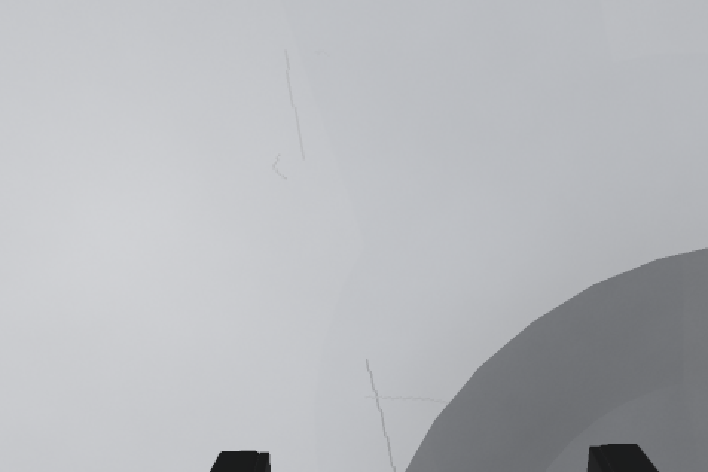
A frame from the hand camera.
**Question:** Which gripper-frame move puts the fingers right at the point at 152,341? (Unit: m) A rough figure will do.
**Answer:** 0.07 to the left; 0.00 up; 0.05 forward

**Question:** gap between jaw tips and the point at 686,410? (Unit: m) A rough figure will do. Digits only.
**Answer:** 0.10

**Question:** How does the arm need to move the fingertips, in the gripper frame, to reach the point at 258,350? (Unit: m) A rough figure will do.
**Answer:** 0.04 to the left; 0.00 up; 0.05 forward

